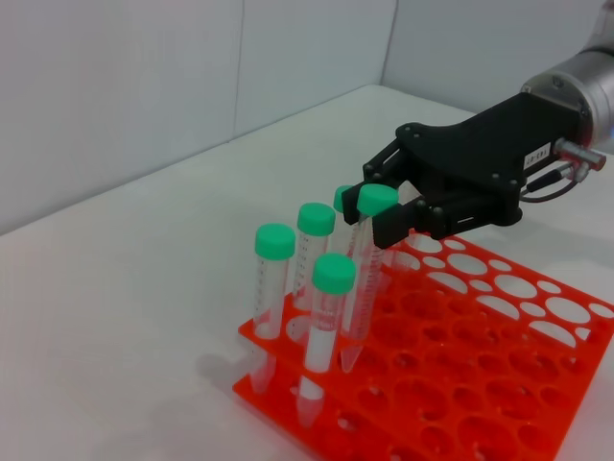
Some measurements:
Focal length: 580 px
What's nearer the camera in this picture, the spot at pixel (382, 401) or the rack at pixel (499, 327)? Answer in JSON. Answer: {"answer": "spot at pixel (382, 401)"}
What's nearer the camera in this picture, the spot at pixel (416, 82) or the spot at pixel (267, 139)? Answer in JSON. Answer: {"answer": "spot at pixel (267, 139)"}
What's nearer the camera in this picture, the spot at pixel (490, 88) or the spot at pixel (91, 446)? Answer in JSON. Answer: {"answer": "spot at pixel (91, 446)"}
